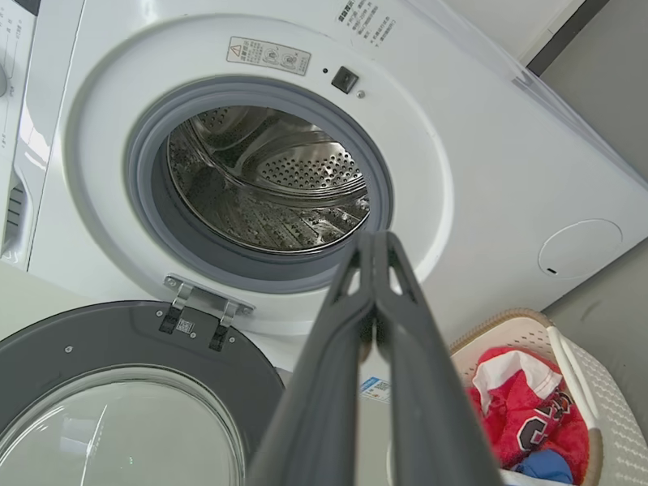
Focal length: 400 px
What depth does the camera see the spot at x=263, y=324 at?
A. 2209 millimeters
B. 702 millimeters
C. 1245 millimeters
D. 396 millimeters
B
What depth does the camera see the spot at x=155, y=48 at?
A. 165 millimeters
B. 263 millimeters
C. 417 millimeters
C
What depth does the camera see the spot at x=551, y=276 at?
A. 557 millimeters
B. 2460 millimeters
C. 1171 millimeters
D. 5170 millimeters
A
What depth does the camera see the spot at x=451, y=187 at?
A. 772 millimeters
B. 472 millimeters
B
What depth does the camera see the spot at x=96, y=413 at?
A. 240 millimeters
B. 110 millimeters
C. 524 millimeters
C
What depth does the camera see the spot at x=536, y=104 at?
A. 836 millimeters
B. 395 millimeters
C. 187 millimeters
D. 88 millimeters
B
